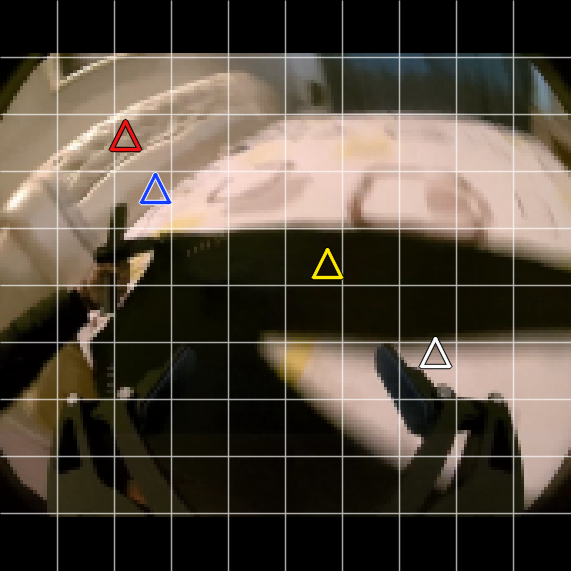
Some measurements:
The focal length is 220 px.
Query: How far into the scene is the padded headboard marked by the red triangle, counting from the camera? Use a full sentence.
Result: Relative to the camera, the padded headboard marked by the red triangle sits at a depth of 0.615 metres.
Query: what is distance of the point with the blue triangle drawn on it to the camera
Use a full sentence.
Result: In this image, the depth of the point with the blue triangle drawn on it is roughly 0.769 metres.
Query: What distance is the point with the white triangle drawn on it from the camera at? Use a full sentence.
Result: The point with the white triangle drawn on it is at a depth of 0.155 metres.
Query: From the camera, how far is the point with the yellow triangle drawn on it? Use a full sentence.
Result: Along the camera's viewing axis, the point with the yellow triangle drawn on it is 0.265 metres out.
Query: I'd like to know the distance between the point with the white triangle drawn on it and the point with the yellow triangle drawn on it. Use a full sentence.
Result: The segment joining the point with the white triangle drawn on it and the point with the yellow triangle drawn on it has a length of 0.162 metres.
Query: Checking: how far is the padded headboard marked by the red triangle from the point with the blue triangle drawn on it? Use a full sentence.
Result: Going straight from the padded headboard marked by the red triangle to the point with the blue triangle drawn on it covers 0.339 metres.
